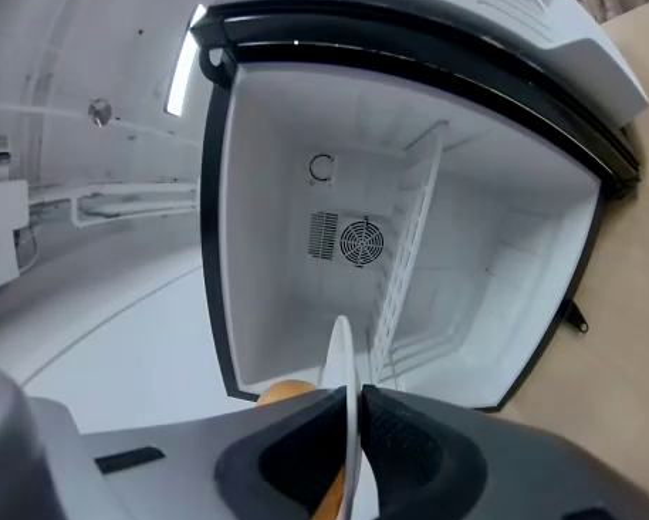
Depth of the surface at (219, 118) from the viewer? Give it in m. 0.165 m
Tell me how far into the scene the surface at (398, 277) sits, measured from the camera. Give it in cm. 25.8 cm
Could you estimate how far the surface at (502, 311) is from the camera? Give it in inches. 10.6 in
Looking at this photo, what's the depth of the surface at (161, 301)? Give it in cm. 99.5 cm
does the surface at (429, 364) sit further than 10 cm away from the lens yep
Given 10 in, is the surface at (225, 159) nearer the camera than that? yep
